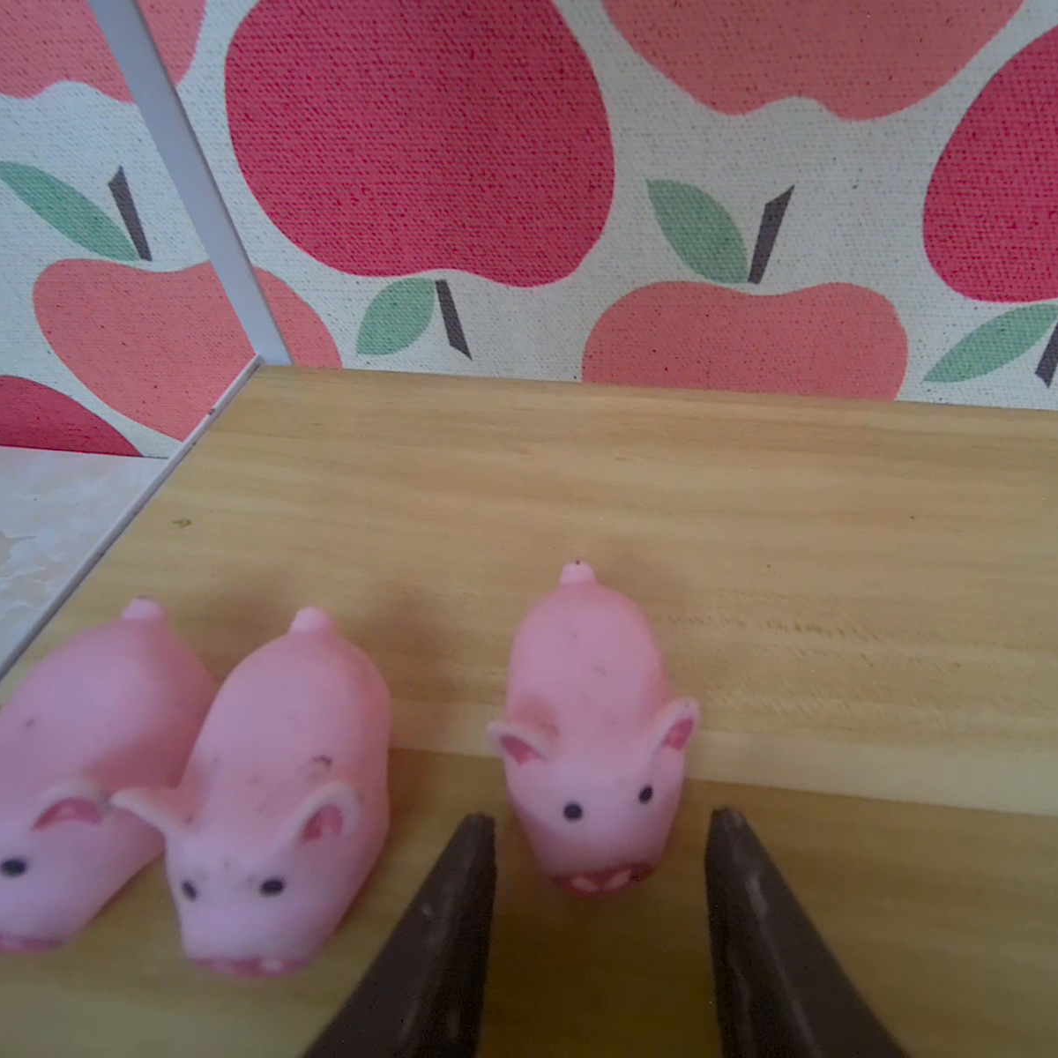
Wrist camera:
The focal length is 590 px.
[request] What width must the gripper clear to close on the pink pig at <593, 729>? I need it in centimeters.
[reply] My estimate is 3.0 cm.
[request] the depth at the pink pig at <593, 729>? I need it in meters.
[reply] 0.092 m or so.
